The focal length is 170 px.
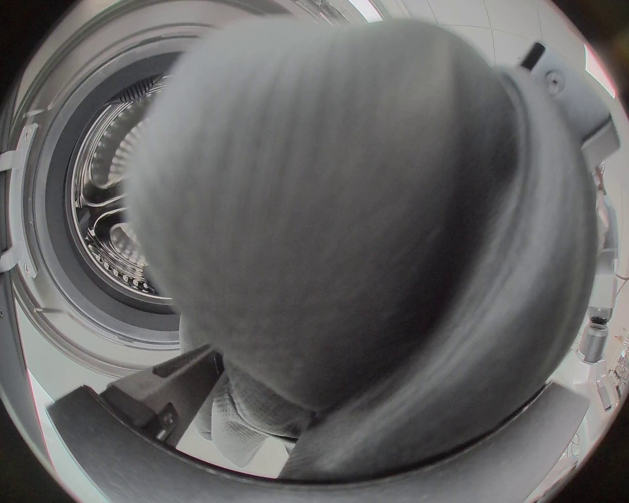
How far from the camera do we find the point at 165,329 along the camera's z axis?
14.9cm
